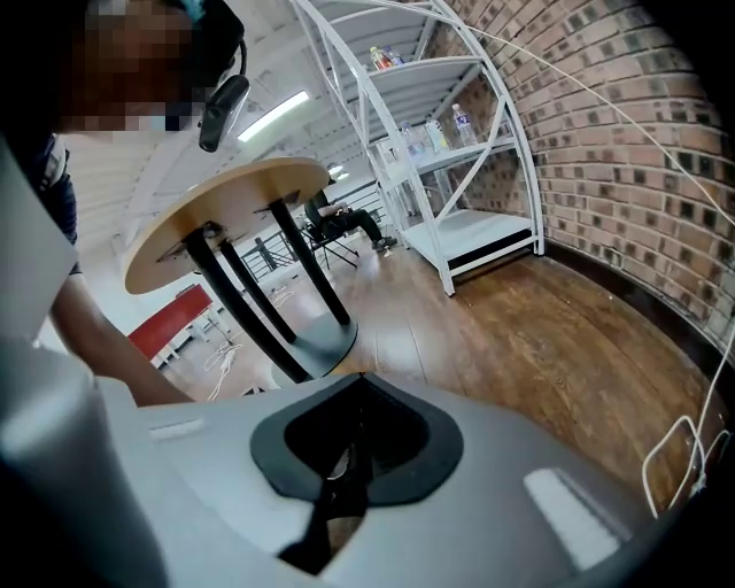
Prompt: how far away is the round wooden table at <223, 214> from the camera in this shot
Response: Approximately 37 cm.

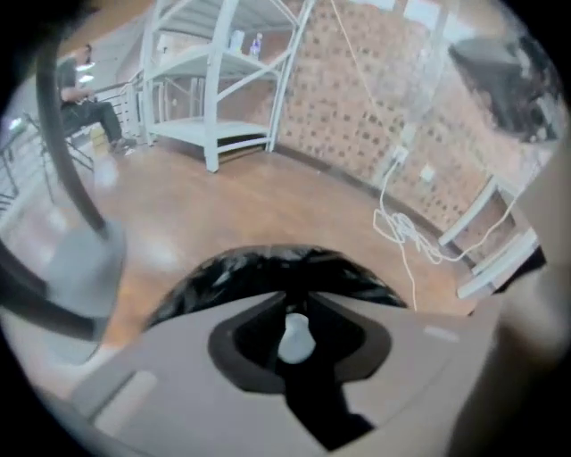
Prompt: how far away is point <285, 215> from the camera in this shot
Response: Approximately 51 cm.

